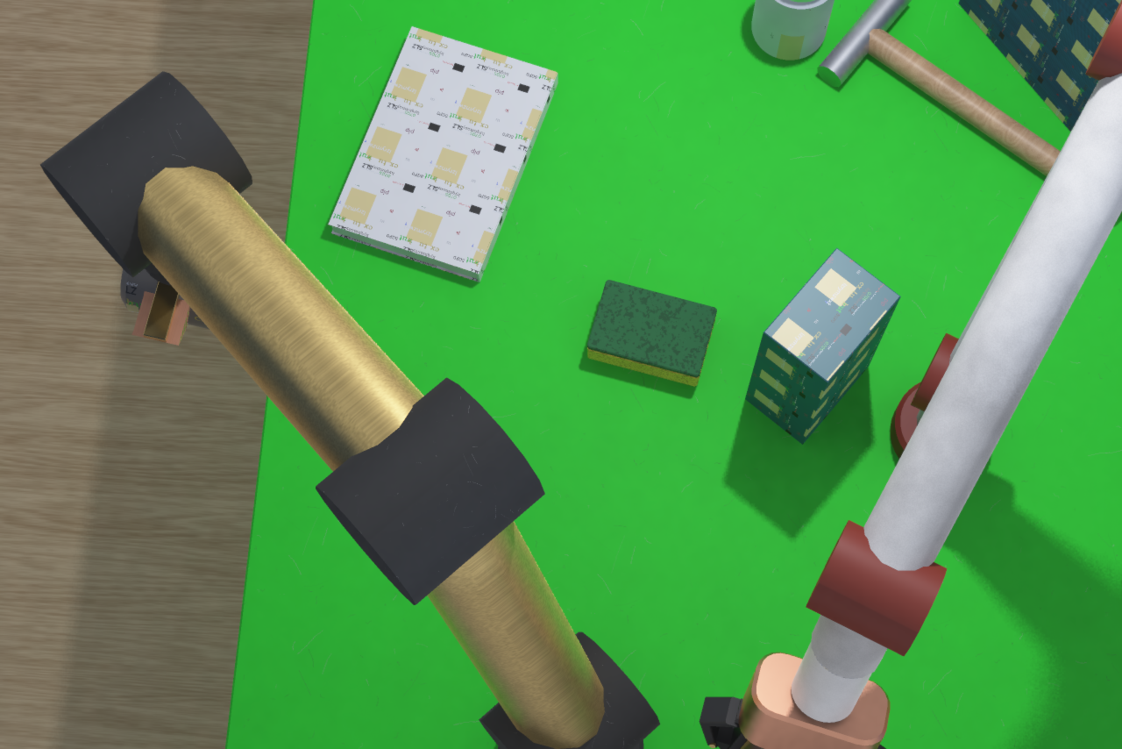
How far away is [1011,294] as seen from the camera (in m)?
1.167

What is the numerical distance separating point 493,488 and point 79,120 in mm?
1645

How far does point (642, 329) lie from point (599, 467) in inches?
4.89

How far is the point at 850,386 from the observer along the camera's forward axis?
1.632m

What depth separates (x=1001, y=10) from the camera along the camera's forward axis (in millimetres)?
1692

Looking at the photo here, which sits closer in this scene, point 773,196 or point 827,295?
point 827,295

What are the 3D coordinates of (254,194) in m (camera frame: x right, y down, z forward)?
(-0.404, -0.238, 2.487)

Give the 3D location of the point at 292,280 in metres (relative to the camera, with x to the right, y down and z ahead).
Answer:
(-0.159, -0.056, 1.118)

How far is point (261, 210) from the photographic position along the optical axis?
2480 mm

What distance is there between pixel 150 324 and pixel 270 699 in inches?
15.34

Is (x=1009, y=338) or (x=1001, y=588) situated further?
(x=1001, y=588)

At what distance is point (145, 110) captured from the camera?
1.162 m

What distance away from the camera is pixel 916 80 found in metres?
1.711

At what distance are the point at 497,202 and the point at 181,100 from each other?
544 mm

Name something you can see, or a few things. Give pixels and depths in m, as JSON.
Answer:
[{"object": "hammer", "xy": [930, 82], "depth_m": 1.705}, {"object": "sponge", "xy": [651, 332], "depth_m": 1.625}]

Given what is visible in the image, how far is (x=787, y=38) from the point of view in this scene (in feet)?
5.557

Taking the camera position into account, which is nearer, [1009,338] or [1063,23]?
[1009,338]

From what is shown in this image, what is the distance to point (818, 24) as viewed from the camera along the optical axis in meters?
1.681
